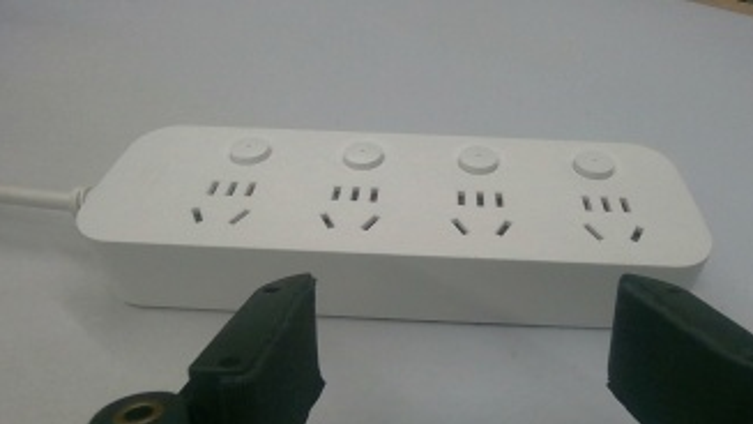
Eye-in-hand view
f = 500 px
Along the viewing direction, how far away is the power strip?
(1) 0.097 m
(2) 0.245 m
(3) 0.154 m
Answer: (3)
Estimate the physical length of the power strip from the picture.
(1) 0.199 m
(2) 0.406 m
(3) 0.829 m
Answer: (1)
